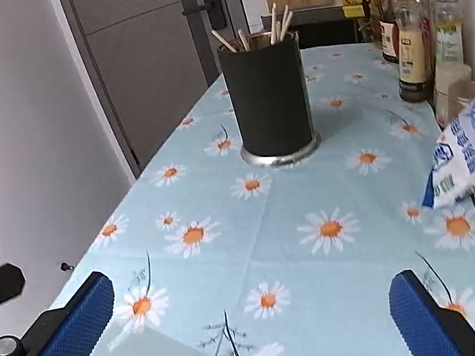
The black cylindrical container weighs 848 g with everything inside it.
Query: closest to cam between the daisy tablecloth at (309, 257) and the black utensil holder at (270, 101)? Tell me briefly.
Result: The closer one is the daisy tablecloth.
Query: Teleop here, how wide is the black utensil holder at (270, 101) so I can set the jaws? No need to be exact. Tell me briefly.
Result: 0.10 m, roughly.
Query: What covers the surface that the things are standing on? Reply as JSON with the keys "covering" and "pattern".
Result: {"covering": "light blue tablecloth", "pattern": "white daisies with orange centres"}
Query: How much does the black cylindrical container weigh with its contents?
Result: It weighs 848 g with its contents.
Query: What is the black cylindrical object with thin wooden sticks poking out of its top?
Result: It is a black container holding wooden sticks or chopsticks.
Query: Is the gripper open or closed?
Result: The gripper is open.
